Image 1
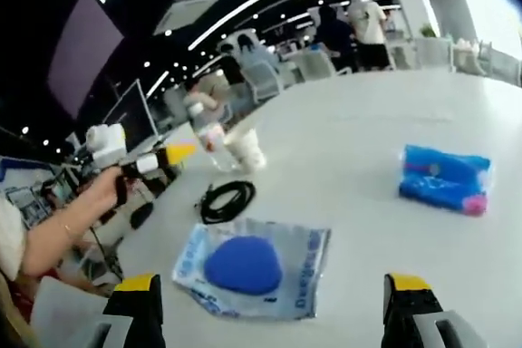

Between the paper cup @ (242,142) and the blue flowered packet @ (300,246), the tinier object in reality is the paper cup.
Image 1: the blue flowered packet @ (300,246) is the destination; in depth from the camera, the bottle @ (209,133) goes closer
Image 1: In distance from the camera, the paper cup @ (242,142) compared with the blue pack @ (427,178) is farther.
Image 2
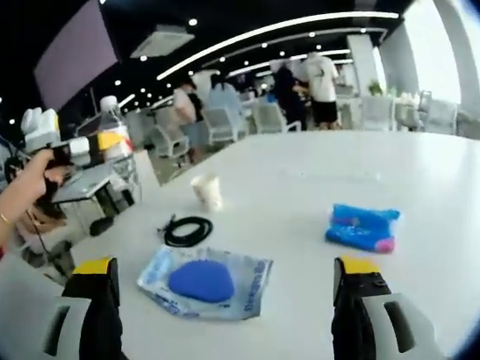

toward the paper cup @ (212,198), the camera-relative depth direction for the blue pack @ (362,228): farther
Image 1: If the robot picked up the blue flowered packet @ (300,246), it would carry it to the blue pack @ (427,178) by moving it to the right in the frame.
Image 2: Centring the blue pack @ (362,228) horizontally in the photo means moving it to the left.
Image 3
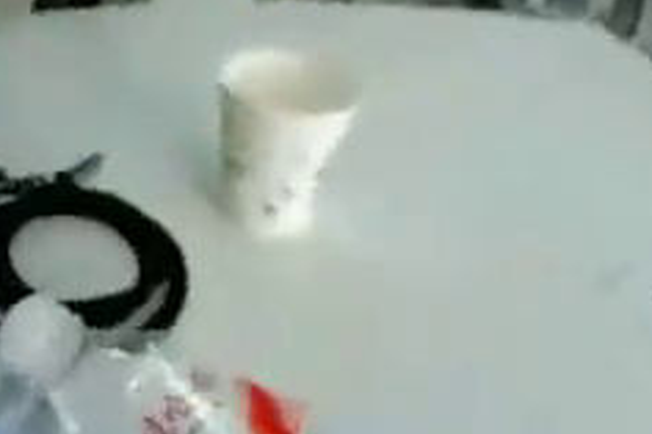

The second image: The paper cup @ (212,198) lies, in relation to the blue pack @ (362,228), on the left side of it in the image.
